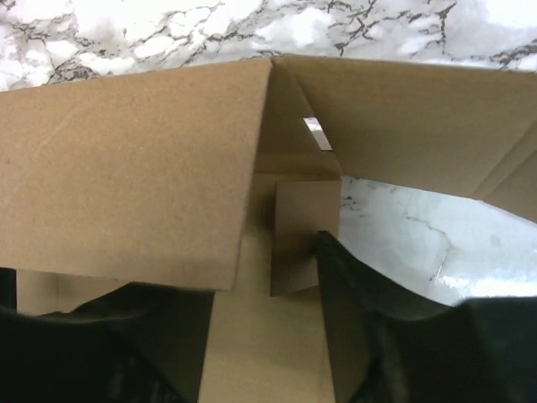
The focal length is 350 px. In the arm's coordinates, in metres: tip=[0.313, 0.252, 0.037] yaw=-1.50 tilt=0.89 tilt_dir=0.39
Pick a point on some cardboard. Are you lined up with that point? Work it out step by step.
Cardboard: pixel (121, 179)
Going straight down, the gripper lands at: (283, 233)
Error right in the picture ≈ -0.005 m
Error up in the picture ≈ 0.026 m
Picture right, in the arm's axes = (cos(yaw), sin(yaw)) = (cos(-1.50), sin(-1.50)) = (0.071, -0.997)
Picture up, in the arm's axes = (-sin(yaw), cos(yaw)) = (0.997, 0.071)
Move = error right * picture right + error up * picture up = -0.005 * (0.071, -0.997) + 0.026 * (0.997, 0.071) = (0.026, 0.007) m
Goal = tip + move = (0.313, 0.252) + (0.026, 0.007) = (0.339, 0.259) m
Length of the move = sqrt(0.026^2 + 0.007^2) = 0.027 m
Lined up (within 0.02 m)? 0.027 >= 0.02, so no
